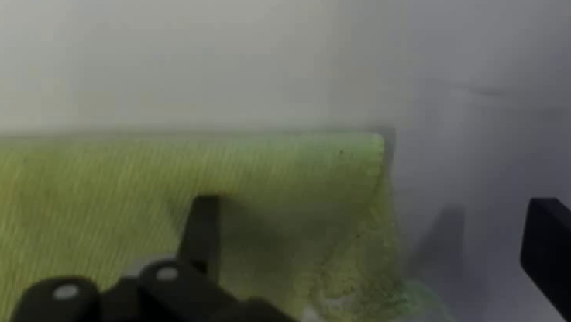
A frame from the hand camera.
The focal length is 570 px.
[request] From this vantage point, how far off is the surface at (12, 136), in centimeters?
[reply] Around 15.9 cm.
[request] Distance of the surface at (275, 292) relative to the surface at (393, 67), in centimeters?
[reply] 7.9 cm
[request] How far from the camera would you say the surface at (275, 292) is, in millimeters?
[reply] I'd estimate 181 mm.
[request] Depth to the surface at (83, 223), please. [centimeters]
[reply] Close to 16.1 cm.
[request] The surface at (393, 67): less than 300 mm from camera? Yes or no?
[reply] yes
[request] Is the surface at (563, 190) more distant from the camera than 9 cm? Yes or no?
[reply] yes
